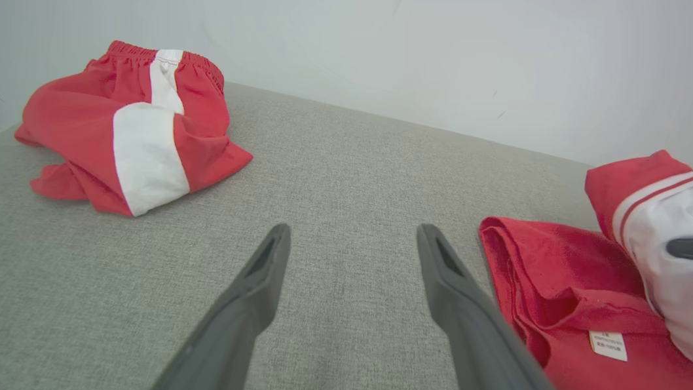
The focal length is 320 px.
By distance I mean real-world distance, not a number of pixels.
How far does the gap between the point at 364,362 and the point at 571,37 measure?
657mm

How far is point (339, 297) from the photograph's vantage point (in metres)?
0.193

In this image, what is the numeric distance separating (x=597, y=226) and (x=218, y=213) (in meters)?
0.355

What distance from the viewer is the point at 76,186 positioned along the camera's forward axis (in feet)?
0.658

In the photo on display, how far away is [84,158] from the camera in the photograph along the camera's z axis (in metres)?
0.195

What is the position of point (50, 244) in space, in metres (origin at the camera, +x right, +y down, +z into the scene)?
(-0.176, 0.030, 0.184)

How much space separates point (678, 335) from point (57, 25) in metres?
0.901

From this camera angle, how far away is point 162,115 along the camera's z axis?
0.689ft

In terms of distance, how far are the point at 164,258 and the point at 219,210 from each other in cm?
4.9

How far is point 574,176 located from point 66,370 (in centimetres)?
52.6

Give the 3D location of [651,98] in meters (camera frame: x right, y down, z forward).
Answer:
(0.608, -0.193, 0.610)

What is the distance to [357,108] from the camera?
0.632m

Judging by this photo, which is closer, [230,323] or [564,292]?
[230,323]

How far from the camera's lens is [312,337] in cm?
17.4

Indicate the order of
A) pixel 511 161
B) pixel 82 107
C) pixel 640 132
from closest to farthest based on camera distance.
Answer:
1. pixel 82 107
2. pixel 511 161
3. pixel 640 132

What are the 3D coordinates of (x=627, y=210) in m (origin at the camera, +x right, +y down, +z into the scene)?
(0.190, 0.010, 0.209)

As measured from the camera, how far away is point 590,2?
0.519 meters

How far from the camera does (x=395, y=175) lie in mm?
304

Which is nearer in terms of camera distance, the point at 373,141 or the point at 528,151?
the point at 373,141

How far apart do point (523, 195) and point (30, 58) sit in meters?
0.857

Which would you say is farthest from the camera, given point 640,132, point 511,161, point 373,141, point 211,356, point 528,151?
point 640,132

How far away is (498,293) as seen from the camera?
0.213 m
